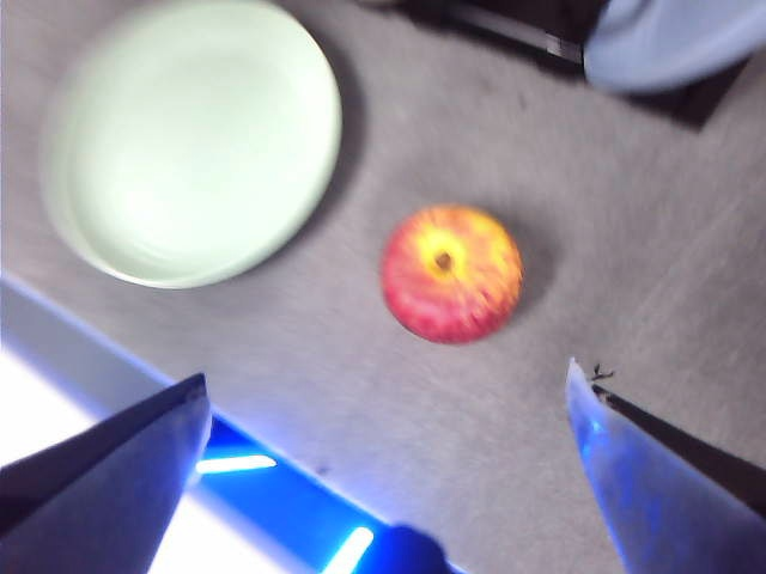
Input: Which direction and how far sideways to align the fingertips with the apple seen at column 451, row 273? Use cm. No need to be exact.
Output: right: 3 centimeters
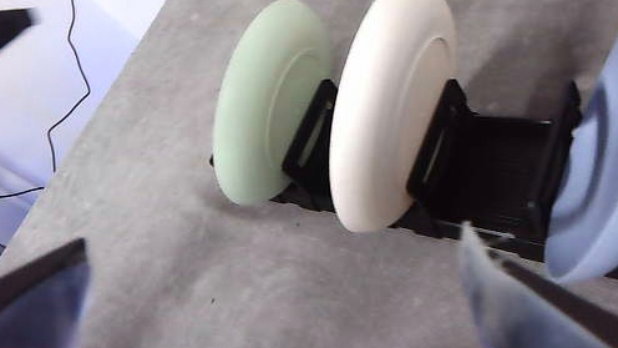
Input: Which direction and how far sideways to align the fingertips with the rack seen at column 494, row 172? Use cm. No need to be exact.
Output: right: 18 centimeters
